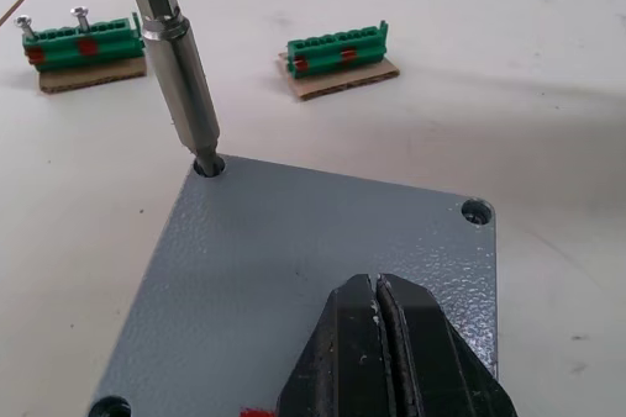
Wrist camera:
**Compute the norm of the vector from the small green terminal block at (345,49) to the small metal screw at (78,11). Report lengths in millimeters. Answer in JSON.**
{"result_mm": 112}

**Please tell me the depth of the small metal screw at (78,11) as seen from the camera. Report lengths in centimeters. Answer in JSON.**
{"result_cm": 19.5}

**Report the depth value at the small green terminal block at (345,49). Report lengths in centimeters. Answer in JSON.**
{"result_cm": 21.9}

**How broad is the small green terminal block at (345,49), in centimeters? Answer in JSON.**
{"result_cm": 1.5}

